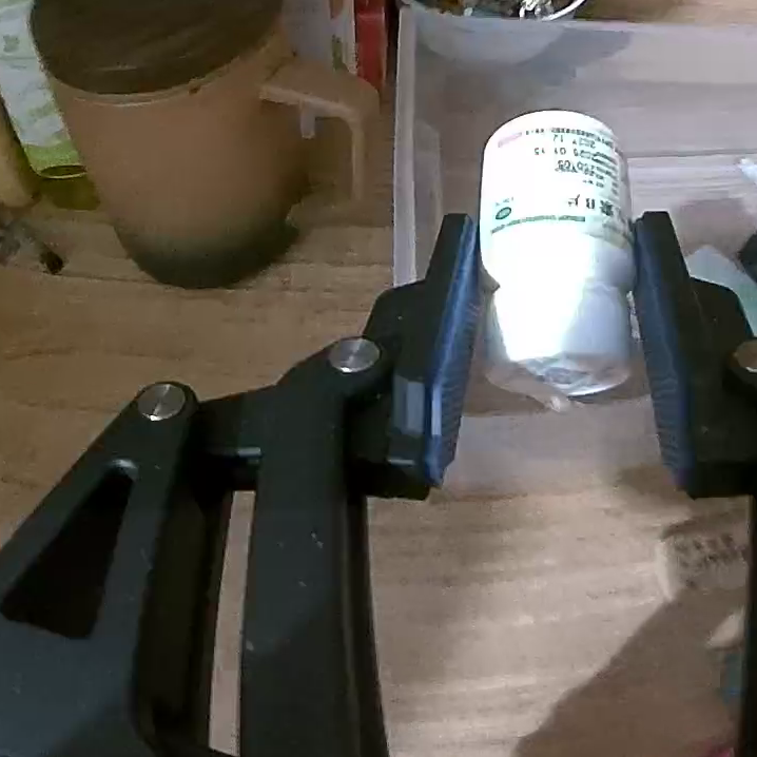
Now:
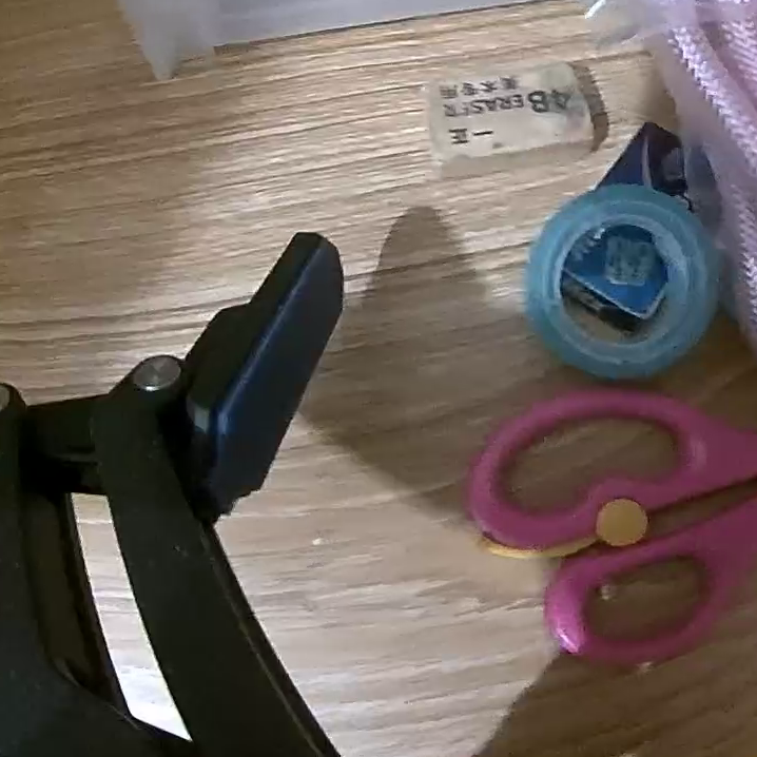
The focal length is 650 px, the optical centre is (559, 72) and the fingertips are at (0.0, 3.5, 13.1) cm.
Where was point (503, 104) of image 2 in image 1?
[723, 558]
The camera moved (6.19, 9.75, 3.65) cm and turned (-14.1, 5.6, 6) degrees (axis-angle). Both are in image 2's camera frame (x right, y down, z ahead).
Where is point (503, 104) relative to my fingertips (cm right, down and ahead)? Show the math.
In image 1: (723, 558)
Lens distortion: too large to triangulate
Depth ~ 16.0 cm
Right of the camera = (x - centre x) * depth / focal length = (503 - 559) * 16.0 / 650 = -1.4 cm
Down from the camera = (y - centre y) * depth / focal length = (104 - 72) * 16.0 / 650 = 0.8 cm
Offset = (right, down, depth) - fingertips = (-1.4, 0.8, 16.0) - (0.0, 3.5, 13.1) = (-1.4, -2.7, 2.9) cm
If I closed now, would that point be between the fingertips? no
